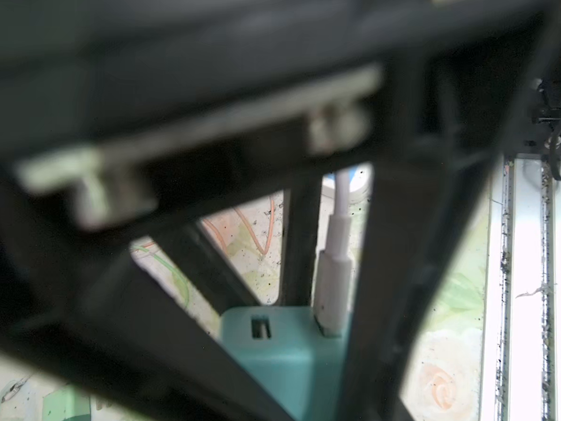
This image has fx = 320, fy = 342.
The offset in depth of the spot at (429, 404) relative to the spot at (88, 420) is -10 cm.
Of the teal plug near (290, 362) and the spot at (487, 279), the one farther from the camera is the spot at (487, 279).
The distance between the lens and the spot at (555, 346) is 24 cm.
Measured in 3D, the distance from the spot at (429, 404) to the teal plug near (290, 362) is 25 cm.
